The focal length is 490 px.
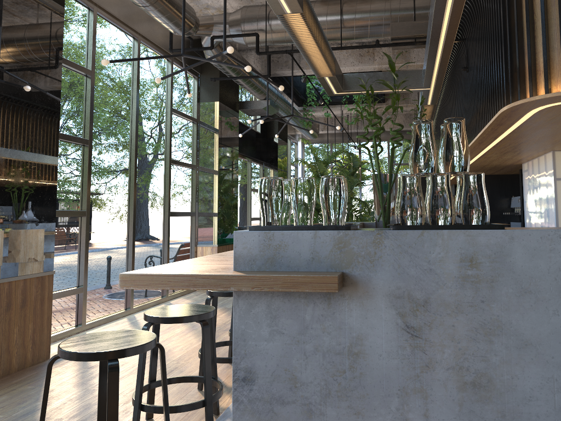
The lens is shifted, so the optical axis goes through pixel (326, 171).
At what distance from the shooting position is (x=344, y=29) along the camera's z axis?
242 inches

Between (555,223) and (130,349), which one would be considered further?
(555,223)

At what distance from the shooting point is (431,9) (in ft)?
8.94

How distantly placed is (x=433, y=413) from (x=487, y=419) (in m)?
0.18

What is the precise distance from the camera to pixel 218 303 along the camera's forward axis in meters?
7.09

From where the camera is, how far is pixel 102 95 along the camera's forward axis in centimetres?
595

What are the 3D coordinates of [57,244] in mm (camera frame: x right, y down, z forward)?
(-2842, 767, 5139)

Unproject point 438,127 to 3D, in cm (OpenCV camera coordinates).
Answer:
(252, -99, 1103)

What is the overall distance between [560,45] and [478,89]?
5.63ft

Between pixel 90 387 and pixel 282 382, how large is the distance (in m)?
2.58

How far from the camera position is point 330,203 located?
1.84 m

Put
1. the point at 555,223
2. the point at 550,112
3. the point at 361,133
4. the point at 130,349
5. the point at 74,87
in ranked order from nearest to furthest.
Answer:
the point at 130,349
the point at 550,112
the point at 74,87
the point at 555,223
the point at 361,133

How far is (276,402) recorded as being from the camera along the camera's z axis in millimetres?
1785

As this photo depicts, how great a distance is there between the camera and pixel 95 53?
5751 mm

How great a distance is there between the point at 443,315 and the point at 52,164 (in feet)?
13.3

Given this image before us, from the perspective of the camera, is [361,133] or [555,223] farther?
[361,133]

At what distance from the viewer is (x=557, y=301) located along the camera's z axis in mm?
1662

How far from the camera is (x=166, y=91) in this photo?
7.58m

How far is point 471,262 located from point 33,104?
13.4 ft

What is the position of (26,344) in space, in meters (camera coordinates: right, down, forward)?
(-2.54, 1.46, 4.12)

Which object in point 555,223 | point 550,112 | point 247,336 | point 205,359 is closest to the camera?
point 247,336

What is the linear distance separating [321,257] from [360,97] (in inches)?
387

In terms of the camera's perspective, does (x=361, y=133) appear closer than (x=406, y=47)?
No
